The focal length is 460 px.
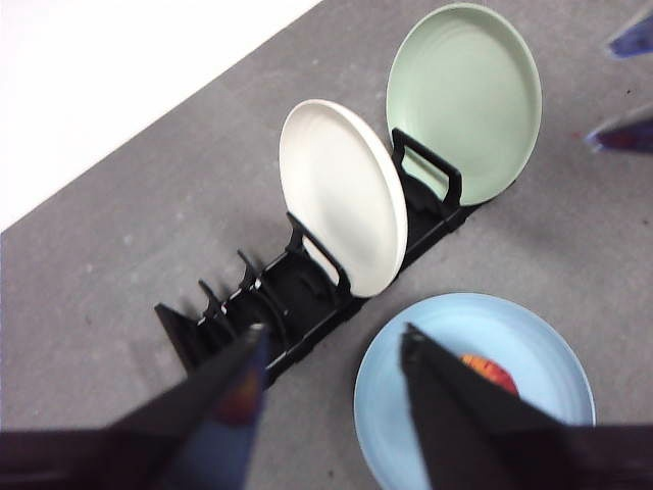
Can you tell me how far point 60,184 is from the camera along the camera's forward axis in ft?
2.508

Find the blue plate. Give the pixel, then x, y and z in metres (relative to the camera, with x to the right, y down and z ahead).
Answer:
[464, 325], at (0.128, 0.078, 0.455)

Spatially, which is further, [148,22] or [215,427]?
[148,22]

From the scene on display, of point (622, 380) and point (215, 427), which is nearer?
point (215, 427)

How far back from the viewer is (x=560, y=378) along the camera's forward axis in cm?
40.4

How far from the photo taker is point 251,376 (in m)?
0.110

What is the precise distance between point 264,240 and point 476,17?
1.137 ft

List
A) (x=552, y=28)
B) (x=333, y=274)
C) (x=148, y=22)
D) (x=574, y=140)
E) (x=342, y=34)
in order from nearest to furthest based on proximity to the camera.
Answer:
(x=333, y=274)
(x=574, y=140)
(x=552, y=28)
(x=148, y=22)
(x=342, y=34)

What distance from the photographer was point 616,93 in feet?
1.840

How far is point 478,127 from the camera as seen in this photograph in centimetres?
48.5

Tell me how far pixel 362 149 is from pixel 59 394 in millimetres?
464

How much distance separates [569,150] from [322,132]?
11.51 inches

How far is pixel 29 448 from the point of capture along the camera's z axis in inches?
2.14

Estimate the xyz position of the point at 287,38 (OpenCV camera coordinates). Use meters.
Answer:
(-0.084, -0.370, 0.829)

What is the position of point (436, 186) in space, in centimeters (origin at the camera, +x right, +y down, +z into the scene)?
(11.7, -6.8, 53.4)

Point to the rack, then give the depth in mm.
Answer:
(287, 300), 530 mm

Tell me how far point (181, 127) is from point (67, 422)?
47.0 cm

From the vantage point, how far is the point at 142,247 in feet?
2.136

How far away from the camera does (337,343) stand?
0.498m

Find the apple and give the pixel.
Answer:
[492,373]
